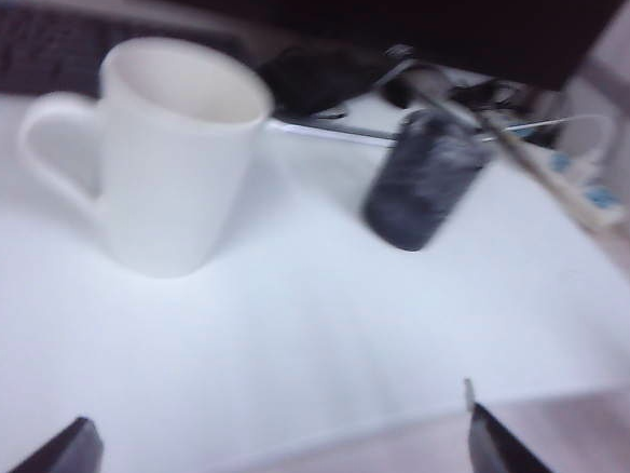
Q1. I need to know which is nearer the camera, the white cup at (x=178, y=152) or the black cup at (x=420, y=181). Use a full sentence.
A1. Comparing the white cup at (x=178, y=152) with the black cup at (x=420, y=181), the nearer to the camera is the white cup.

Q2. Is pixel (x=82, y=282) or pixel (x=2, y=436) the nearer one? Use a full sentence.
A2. Depth-wise, of pixel (x=82, y=282) and pixel (x=2, y=436), the nearer is pixel (x=2, y=436).

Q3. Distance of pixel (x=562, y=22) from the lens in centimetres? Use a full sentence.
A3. The z-distance from the camera to pixel (x=562, y=22) is 55.7 centimeters.

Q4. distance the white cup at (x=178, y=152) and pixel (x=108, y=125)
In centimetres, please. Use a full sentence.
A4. In the real scene, the white cup at (x=178, y=152) and pixel (x=108, y=125) are separated by 3.9 centimeters, point to point.

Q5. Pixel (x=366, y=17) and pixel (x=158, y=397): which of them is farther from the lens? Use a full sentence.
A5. Of pixel (x=366, y=17) and pixel (x=158, y=397), the one farther from the camera is pixel (x=366, y=17).

